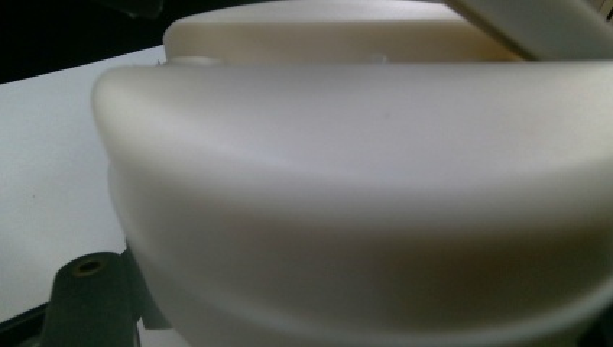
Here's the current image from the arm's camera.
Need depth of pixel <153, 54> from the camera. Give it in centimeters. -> About 40cm from the camera.
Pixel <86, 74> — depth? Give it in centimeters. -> Roughly 34cm from the viewpoint.
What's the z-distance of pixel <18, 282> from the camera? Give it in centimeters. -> I'd say 14cm.
